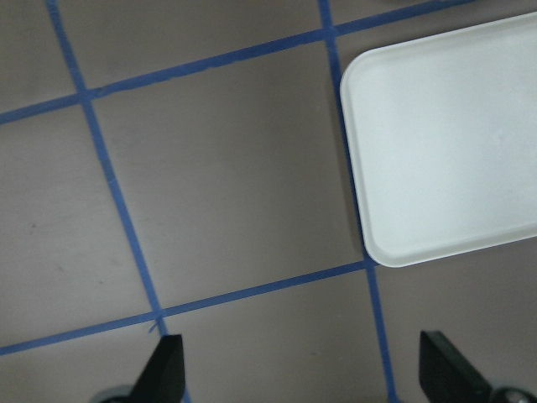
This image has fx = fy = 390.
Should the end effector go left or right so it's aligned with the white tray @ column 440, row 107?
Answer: right
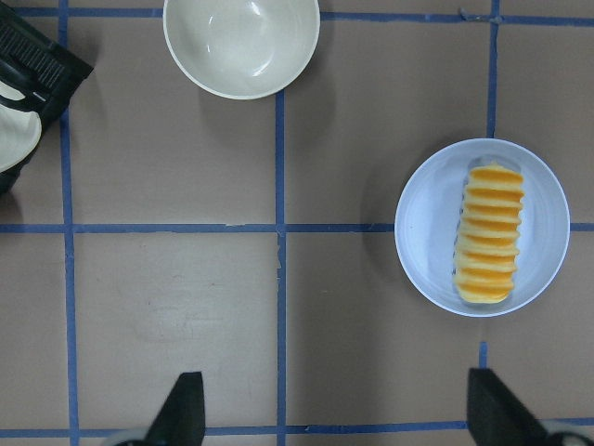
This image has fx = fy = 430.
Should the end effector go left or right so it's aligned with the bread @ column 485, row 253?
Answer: right
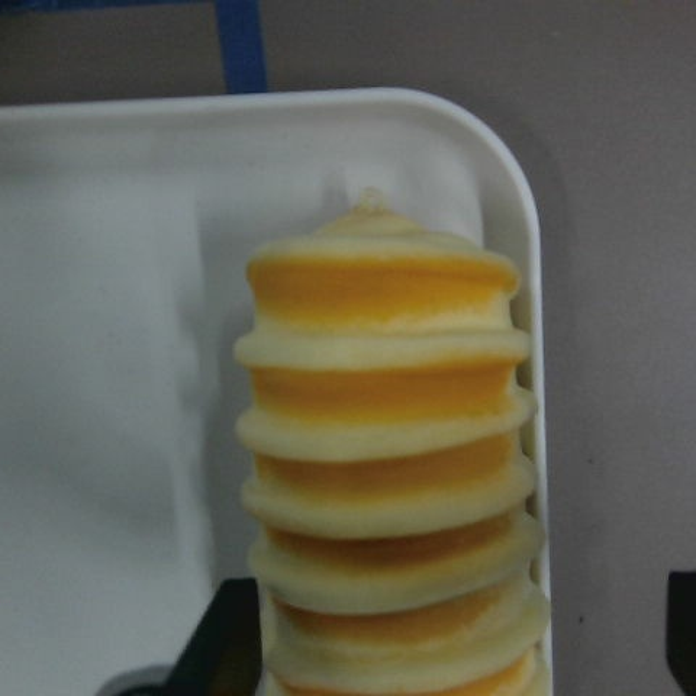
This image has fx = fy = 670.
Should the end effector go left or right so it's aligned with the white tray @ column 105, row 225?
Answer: left
